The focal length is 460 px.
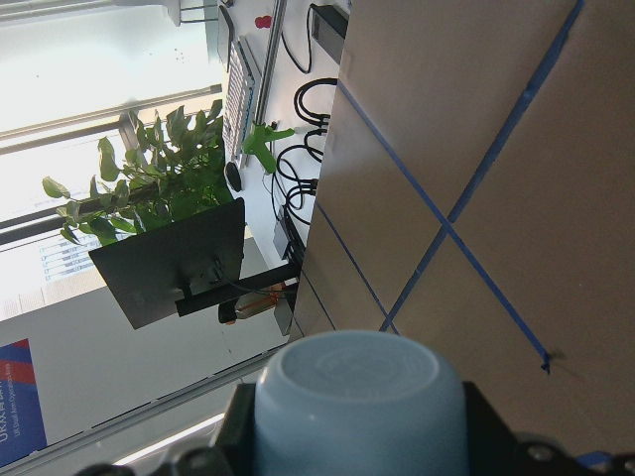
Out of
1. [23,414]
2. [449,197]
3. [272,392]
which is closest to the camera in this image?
[272,392]

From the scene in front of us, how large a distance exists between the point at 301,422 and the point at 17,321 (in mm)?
2827

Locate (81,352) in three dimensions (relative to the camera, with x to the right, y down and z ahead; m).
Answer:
(-1.219, 0.588, 2.362)

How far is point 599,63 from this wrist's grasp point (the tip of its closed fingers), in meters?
0.262

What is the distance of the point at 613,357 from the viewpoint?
345 millimetres

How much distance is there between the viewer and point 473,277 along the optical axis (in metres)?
0.465

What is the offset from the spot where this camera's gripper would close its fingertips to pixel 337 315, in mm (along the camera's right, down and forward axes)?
(23, 90, 713)

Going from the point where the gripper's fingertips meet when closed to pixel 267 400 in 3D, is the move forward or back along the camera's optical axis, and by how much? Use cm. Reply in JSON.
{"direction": "back", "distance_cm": 4.1}

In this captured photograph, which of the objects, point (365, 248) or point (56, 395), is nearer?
point (365, 248)

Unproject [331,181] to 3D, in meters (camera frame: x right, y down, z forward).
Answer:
(0.019, -0.085, 0.699)

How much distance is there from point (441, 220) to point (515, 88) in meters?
0.168

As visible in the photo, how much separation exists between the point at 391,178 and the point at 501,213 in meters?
0.167

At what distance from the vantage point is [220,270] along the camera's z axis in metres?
1.162

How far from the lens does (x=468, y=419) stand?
13.2 centimetres

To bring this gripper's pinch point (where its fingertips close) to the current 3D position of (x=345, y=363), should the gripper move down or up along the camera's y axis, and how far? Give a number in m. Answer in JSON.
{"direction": "up", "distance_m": 0.022}

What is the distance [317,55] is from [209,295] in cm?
63.5

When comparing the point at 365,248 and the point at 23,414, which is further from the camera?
the point at 23,414

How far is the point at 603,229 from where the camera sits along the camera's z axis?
0.318 metres

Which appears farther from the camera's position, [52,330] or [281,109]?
[52,330]

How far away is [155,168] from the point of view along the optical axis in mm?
2913

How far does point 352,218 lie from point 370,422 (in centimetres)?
57.5

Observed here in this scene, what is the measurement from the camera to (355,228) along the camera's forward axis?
67.5cm

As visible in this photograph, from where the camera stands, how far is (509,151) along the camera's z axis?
1.218ft

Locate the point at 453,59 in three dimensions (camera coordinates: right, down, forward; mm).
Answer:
(114, -152, 392)

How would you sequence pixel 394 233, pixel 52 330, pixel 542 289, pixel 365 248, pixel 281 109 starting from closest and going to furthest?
pixel 542 289 → pixel 394 233 → pixel 365 248 → pixel 281 109 → pixel 52 330

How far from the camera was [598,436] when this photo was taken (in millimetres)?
383

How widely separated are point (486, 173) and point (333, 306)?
1.710 feet
